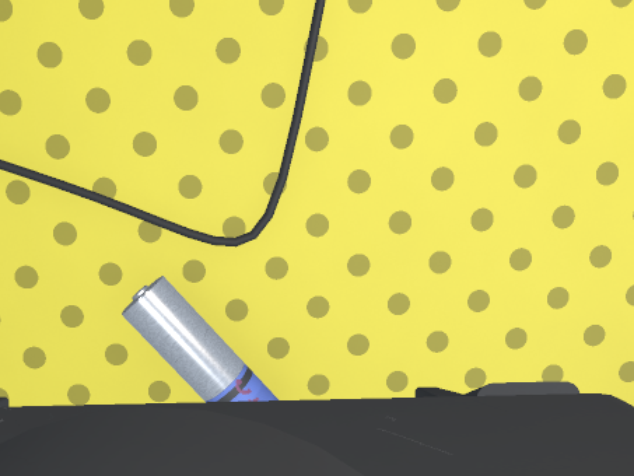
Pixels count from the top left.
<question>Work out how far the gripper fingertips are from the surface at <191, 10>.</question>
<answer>121 millimeters</answer>
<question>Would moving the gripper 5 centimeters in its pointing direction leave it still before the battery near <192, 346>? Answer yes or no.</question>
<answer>no</answer>
